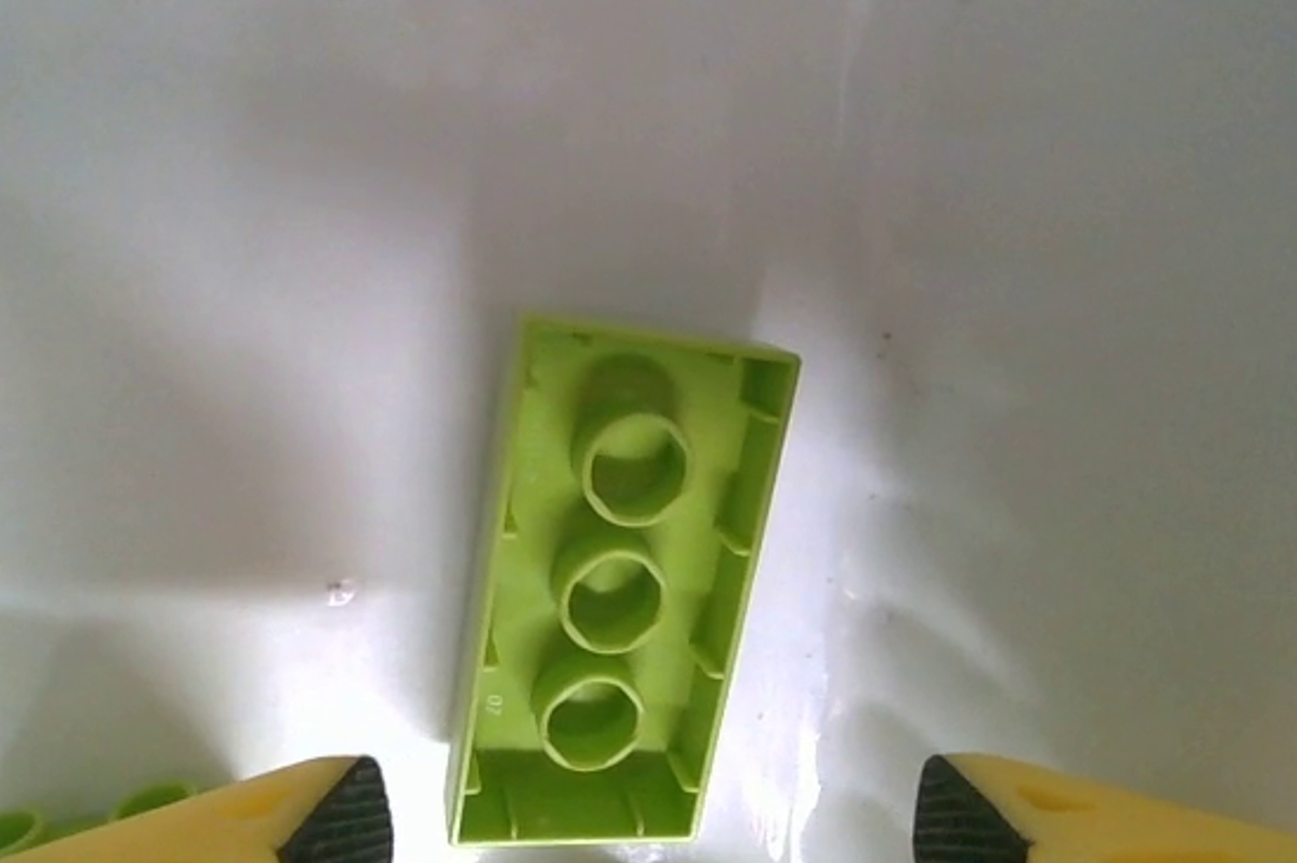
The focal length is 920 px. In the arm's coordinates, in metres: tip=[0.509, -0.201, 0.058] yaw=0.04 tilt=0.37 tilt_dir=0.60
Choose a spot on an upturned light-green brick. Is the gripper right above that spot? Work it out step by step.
Upturned light-green brick: pixel (619, 578)
Where the gripper would land: (603, 706)
Error right in the image ≈ 0.003 m
Error up in the image ≈ 0.016 m
Image right, in the arm's axes = (cos(yaw), sin(yaw)) = (cos(0.04), sin(0.04)) = (0.999, 0.040)
Image up, in the arm's axes = (-sin(yaw), cos(yaw)) = (-0.040, 0.999)
Move = error right * image right + error up * image up = 0.003 * (0.999, 0.040) + 0.016 * (-0.040, 0.999) = (0.002, 0.016) m
Target = tip + move = (0.509, -0.201) + (0.002, 0.016) = (0.511, -0.185) m
Length of the move = sqrt(0.002^2 + 0.016^2) = 0.016 m
Lined up (within 0.02 m)? 0.016 < 0.02, so yes
